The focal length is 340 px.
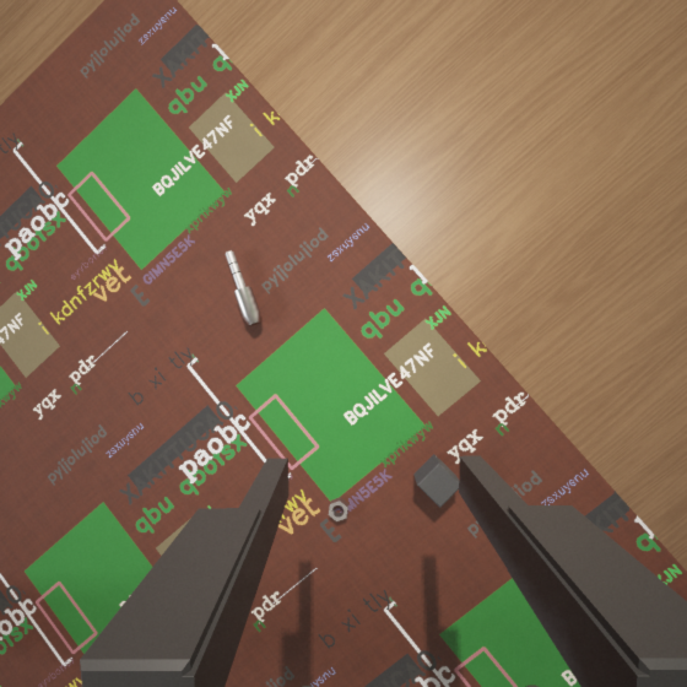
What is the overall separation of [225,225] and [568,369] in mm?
1180

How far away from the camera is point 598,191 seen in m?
1.100

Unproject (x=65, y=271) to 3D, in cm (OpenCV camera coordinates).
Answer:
(-22.0, -5.7, 27.3)

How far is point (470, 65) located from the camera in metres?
1.142

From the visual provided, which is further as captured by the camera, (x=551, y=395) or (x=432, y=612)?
(x=551, y=395)

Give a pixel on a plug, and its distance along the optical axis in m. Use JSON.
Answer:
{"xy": [243, 293], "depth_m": 0.245}

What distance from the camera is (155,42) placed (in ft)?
0.878

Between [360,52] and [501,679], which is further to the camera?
[360,52]

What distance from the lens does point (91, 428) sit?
269 mm

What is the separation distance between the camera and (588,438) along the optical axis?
1.094 m

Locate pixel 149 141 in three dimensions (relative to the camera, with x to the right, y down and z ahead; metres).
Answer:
(-0.151, -0.156, 0.267)

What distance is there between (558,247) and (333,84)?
3.069 ft

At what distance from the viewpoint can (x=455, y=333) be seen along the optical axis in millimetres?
243

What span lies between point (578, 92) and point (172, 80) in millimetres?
1365

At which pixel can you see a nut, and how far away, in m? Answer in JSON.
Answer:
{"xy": [336, 514], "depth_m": 0.246}

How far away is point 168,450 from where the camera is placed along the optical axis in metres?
0.263

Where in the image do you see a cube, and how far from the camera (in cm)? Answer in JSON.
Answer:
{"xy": [437, 480], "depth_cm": 22.4}

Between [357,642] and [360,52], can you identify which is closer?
[357,642]

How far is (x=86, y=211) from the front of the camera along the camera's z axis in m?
0.271

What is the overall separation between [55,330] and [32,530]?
0.159 meters
